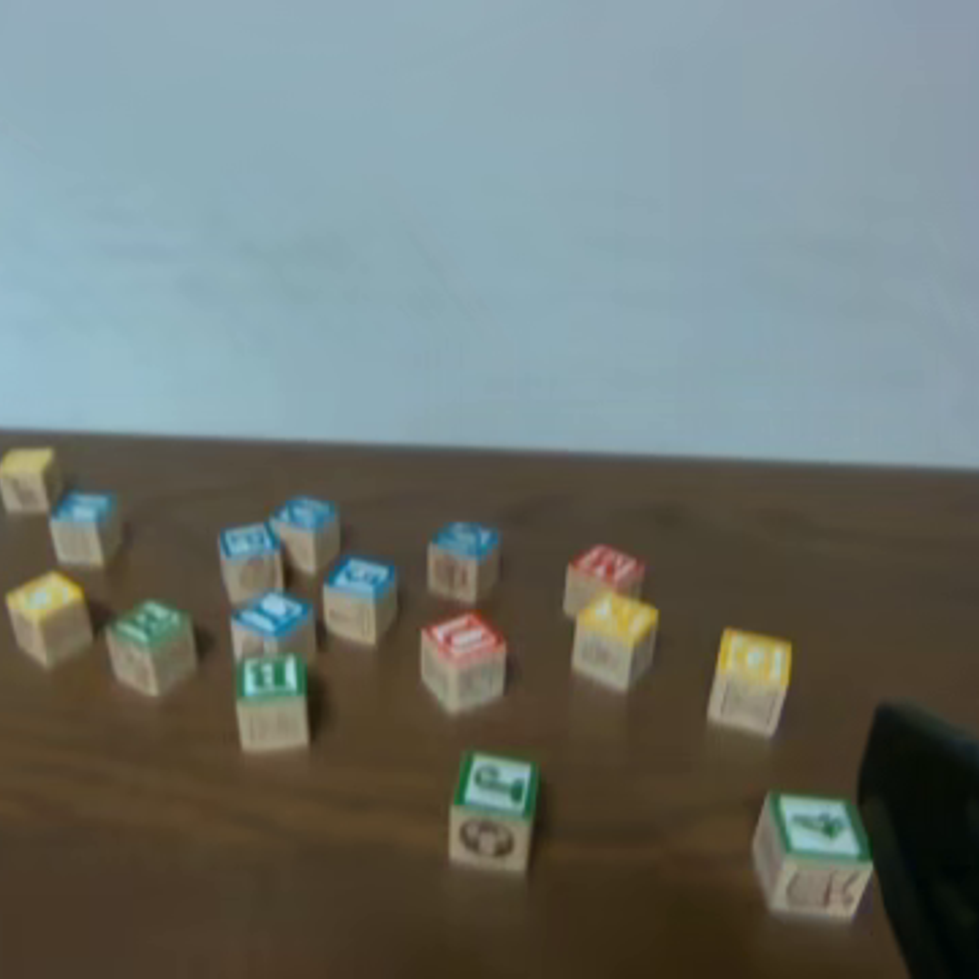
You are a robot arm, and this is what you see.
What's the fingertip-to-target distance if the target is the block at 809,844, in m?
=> 0.281 meters.
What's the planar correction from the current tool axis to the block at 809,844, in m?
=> Right: 0.150 meters / down: 0.175 meters.
